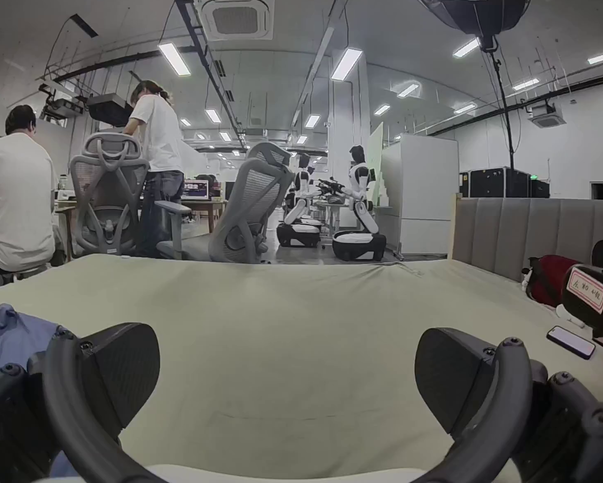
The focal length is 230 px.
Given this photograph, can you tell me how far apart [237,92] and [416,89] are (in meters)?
5.902

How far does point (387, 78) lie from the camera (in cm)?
568.0

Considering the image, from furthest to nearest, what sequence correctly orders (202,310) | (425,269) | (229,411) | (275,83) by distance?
1. (275,83)
2. (425,269)
3. (202,310)
4. (229,411)

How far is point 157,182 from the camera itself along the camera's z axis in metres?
1.197

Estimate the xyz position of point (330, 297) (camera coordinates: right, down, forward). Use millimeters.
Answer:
(90, 174, 716)

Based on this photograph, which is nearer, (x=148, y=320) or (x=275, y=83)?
(x=148, y=320)

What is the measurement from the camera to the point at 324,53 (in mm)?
4918

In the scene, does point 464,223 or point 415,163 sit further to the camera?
point 415,163

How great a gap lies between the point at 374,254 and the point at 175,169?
2.499m

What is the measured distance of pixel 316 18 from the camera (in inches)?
138.32

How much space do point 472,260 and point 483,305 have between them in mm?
519

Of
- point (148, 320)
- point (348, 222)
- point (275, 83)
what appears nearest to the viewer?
point (148, 320)

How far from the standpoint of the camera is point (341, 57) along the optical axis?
3248mm

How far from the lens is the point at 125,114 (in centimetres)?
455.5

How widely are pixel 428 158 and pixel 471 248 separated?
93.83 inches

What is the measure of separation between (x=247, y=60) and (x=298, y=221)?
5.021m

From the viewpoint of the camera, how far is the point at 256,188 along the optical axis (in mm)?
1098

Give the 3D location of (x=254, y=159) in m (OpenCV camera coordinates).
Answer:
(-0.215, -0.377, 1.023)

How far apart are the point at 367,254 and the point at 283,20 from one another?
205.66 inches

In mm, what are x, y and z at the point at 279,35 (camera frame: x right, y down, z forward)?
(-469, -4991, 4190)

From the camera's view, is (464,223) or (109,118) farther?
(109,118)

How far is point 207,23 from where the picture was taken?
2039 millimetres

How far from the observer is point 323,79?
225.98 inches
